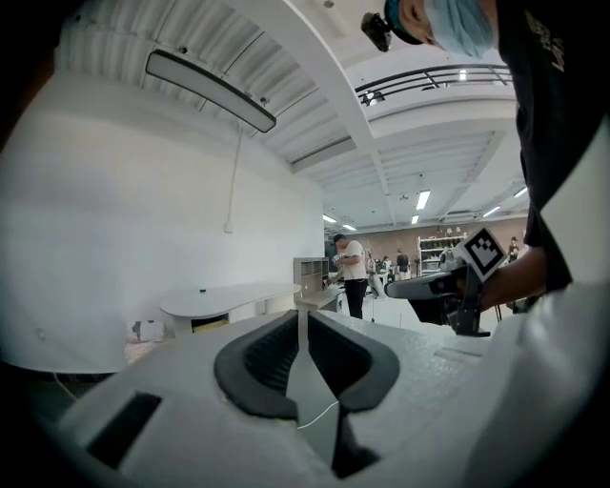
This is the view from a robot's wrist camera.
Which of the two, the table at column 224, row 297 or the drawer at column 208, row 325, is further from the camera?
The table.

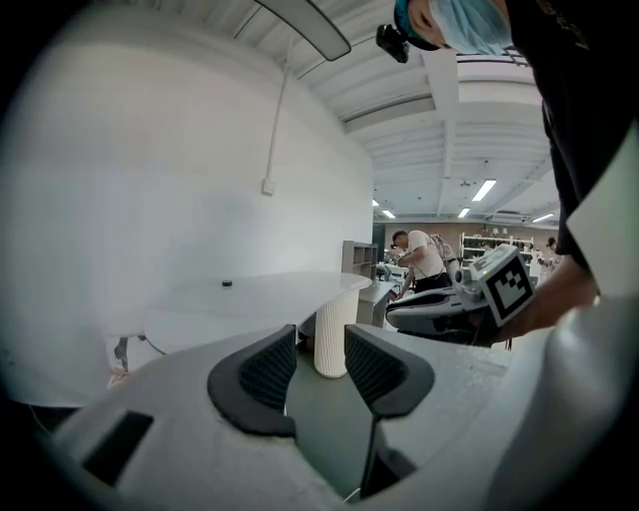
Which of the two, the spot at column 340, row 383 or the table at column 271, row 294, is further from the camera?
The spot at column 340, row 383.

